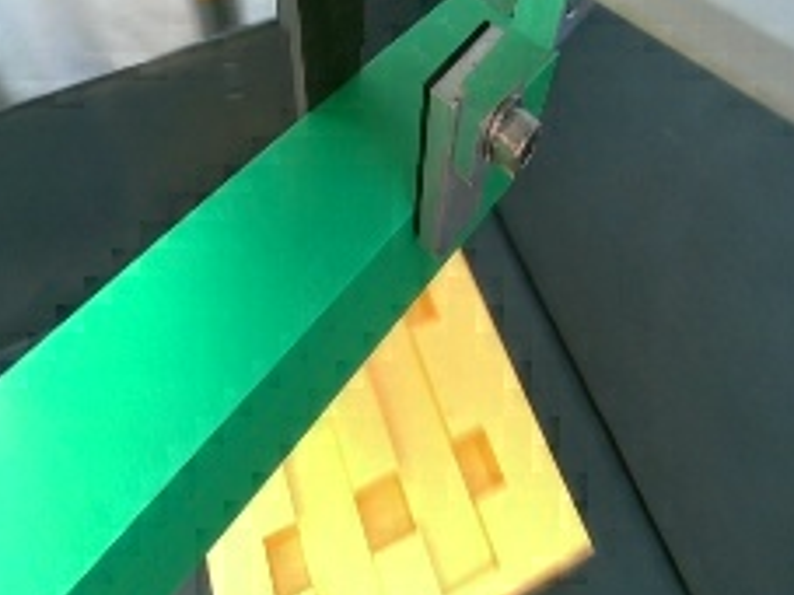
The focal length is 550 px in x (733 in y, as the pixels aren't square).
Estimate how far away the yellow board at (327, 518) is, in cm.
34.3
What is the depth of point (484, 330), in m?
0.41
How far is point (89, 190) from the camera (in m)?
0.43
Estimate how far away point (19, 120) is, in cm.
37.9
